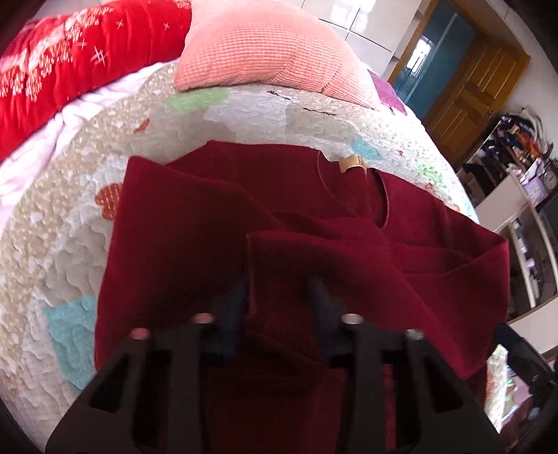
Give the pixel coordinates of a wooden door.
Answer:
(478, 87)

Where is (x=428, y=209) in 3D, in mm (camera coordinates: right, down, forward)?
(203, -26, 235)

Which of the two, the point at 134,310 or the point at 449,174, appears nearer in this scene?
the point at 134,310

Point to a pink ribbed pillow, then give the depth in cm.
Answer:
(264, 45), 23.5 cm

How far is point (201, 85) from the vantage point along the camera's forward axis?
0.824ft

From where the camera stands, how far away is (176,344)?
0.199 ft

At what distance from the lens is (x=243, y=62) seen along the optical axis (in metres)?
0.246

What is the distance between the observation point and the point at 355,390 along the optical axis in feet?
0.148

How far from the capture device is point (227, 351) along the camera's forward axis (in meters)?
0.064

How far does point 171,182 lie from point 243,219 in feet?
0.191

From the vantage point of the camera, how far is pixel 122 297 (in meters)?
0.094

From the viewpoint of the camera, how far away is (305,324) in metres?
0.116

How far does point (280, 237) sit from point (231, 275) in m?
0.036

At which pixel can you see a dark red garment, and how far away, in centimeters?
(195,223), 12.7 centimeters

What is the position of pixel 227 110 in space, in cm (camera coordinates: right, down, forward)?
(-6.3, -15.3, 24.4)

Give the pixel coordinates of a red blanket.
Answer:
[76, 52]

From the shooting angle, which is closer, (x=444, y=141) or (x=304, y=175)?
(x=304, y=175)

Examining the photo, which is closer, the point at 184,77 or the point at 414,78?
the point at 184,77

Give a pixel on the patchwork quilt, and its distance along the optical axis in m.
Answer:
(243, 115), 0.247 m

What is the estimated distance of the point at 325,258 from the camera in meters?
0.125

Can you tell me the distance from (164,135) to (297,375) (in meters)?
0.252

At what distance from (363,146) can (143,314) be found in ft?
1.070
